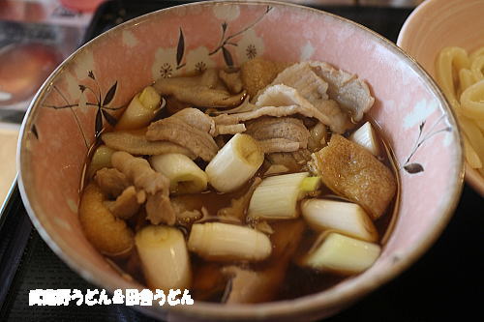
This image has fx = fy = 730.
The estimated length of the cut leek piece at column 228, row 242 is 1 in.
